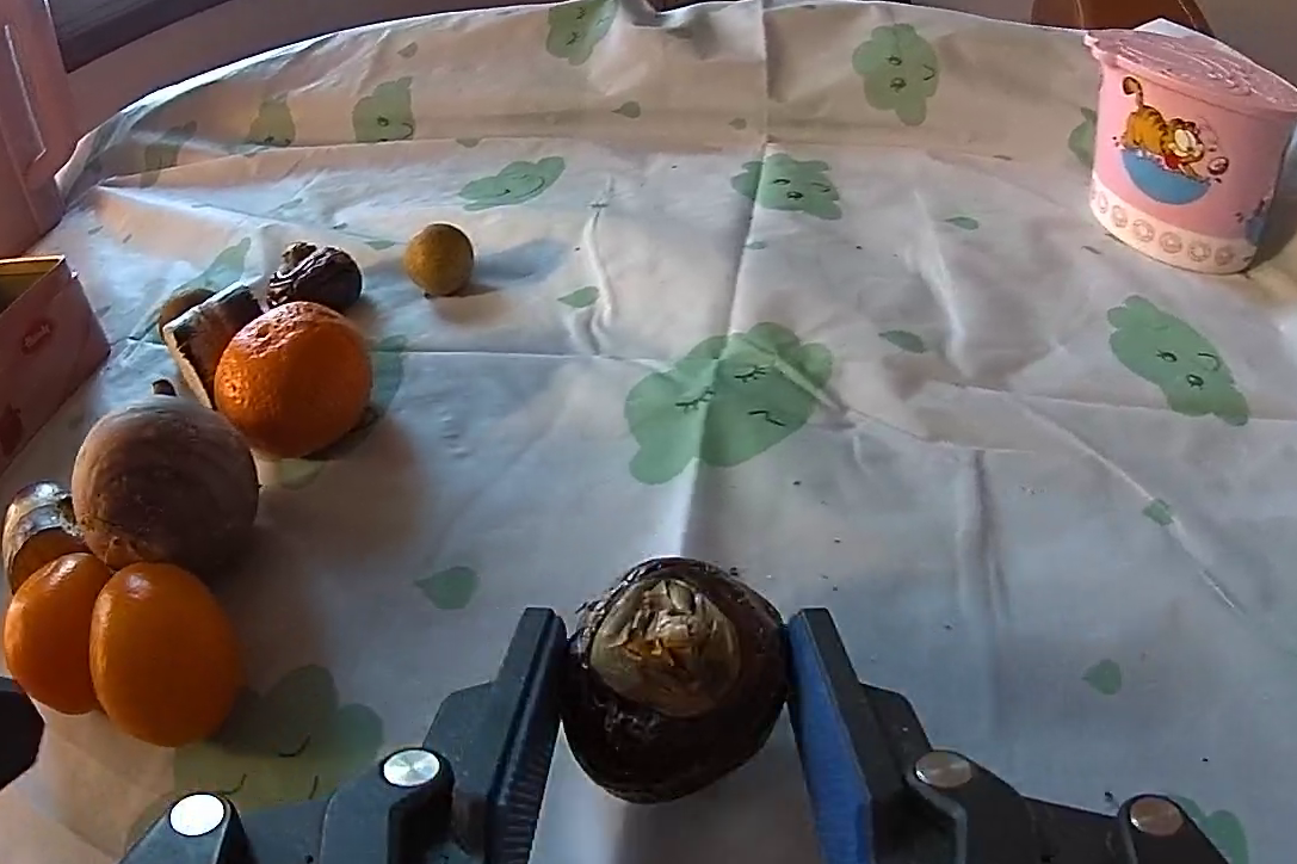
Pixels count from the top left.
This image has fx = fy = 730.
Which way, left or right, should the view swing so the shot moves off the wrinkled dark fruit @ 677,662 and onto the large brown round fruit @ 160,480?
left
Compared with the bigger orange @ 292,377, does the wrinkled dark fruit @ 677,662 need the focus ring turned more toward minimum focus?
yes
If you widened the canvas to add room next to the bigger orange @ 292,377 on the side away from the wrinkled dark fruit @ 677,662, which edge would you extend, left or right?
left
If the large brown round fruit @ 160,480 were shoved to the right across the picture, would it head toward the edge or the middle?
the middle
